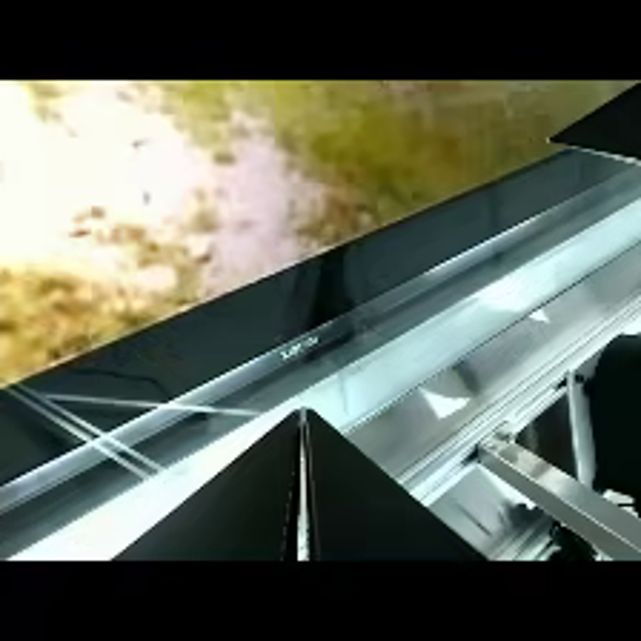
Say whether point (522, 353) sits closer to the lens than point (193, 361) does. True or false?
false

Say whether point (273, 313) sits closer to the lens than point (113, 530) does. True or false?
false

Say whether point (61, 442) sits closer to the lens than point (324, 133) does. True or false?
true

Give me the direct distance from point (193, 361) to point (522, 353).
approx. 11.3 inches

